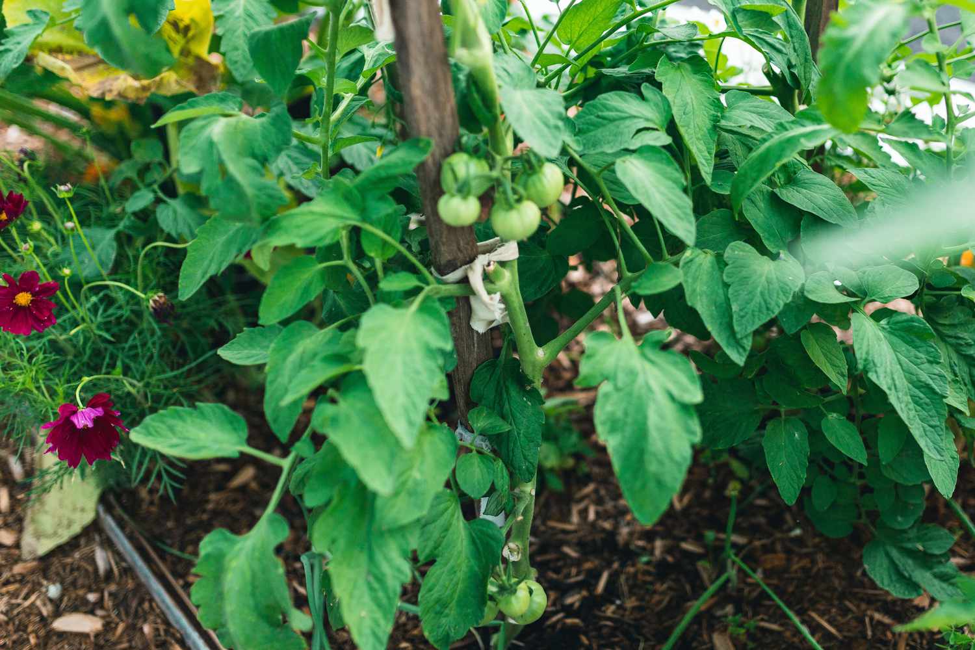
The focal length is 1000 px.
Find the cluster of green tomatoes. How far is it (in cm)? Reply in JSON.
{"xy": [507, 200], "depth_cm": 63.8}
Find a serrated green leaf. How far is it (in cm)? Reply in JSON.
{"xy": [645, 419], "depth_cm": 60.4}
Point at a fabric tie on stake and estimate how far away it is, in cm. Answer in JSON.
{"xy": [475, 274], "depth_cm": 69.8}
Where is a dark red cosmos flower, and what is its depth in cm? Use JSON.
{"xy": [85, 431], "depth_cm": 84.6}
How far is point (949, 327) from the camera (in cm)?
78.9
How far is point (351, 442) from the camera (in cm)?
58.9
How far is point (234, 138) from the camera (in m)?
0.648
